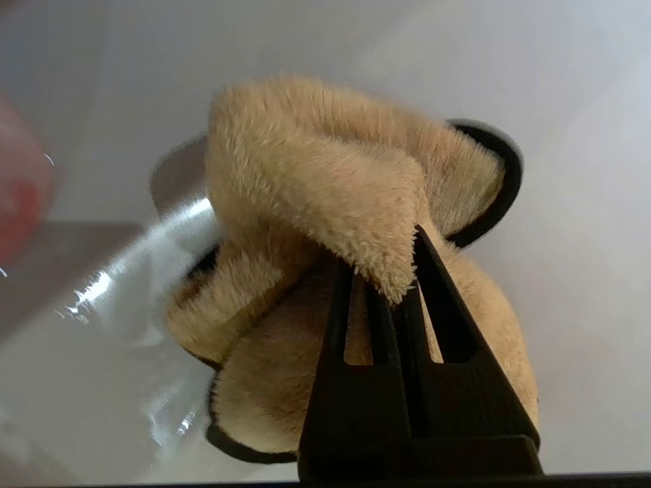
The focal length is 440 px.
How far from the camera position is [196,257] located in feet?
0.521

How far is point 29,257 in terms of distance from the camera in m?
0.152

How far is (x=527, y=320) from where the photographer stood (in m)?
0.180

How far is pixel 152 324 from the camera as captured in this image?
0.160 meters

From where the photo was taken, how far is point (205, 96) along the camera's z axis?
0.493ft

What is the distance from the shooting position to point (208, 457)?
0.563ft

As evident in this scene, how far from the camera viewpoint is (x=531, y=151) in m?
0.166

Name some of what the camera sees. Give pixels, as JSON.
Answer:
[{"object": "counter", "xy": [637, 237]}, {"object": "towel", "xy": [318, 177]}]

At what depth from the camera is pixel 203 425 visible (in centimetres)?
16.9
